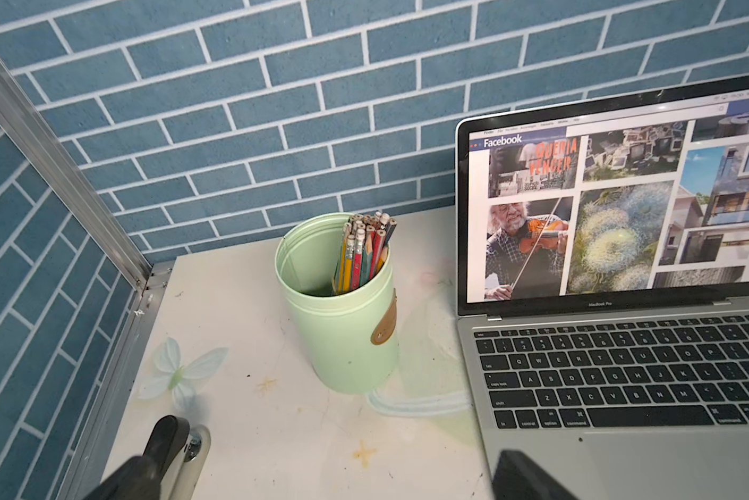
What left/right and up/down correction puts the trackpad dead ahead of the jaws?
right 11.7 in, then down 7.6 in
Depth estimate for the trackpad, please.
11.1 in
Find the left/right offset of the pale green round cup relative to the tips of the gripper.
right 0.3 in
